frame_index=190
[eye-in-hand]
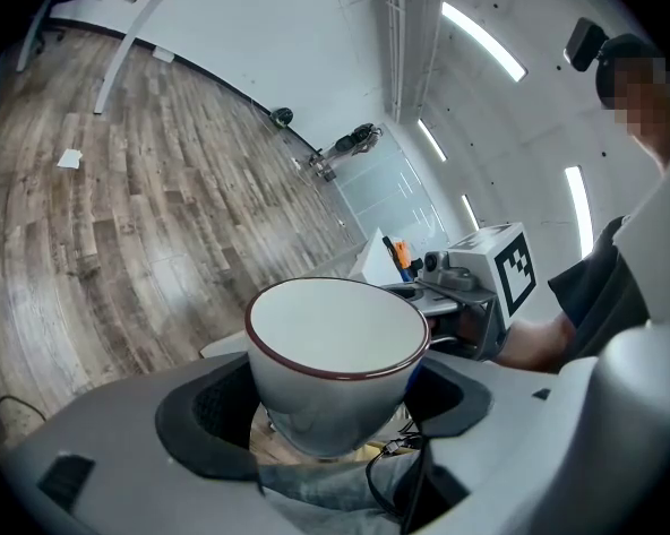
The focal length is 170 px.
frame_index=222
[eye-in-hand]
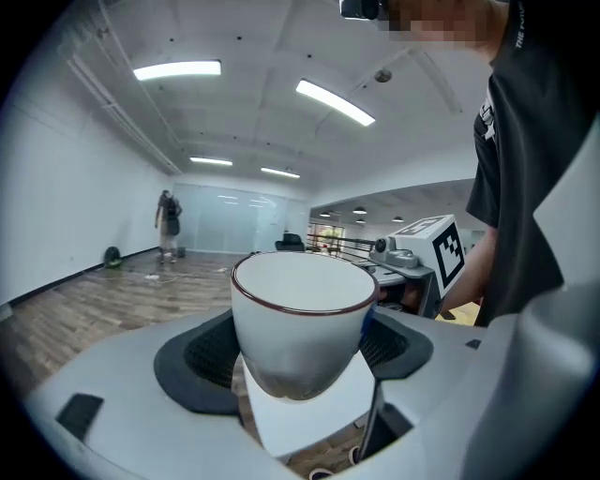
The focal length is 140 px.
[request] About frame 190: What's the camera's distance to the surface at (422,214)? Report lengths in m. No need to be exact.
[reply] 4.6 metres
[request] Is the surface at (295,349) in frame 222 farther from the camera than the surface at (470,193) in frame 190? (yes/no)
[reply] no
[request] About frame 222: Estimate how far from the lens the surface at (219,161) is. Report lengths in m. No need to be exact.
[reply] 4.2 metres
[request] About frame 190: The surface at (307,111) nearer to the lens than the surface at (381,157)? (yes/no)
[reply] yes
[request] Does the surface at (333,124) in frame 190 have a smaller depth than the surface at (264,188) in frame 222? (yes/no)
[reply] yes
